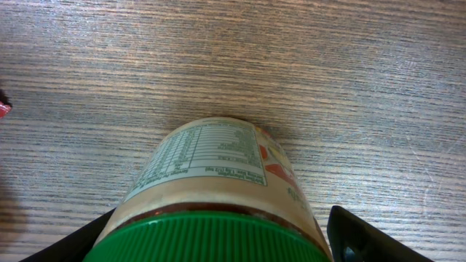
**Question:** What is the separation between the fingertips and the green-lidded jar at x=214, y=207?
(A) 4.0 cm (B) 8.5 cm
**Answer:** (A) 4.0 cm

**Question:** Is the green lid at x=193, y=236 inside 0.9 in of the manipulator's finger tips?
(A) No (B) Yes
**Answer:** (A) No

